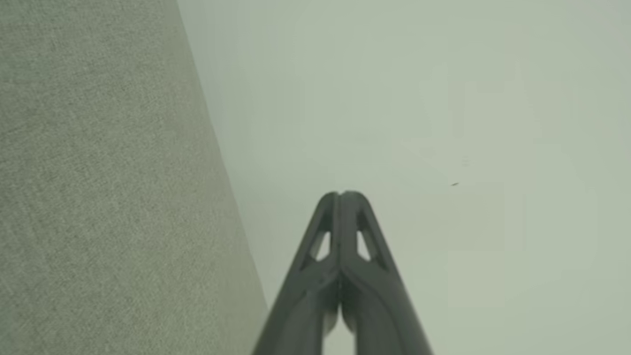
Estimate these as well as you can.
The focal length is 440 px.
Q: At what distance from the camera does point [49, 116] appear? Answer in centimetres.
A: 16.1 cm
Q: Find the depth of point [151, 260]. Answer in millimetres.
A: 213 mm
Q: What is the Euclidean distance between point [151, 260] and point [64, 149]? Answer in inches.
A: 2.8 in
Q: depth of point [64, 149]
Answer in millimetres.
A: 166 mm
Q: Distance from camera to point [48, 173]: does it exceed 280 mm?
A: no
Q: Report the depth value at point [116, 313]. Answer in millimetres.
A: 185 mm
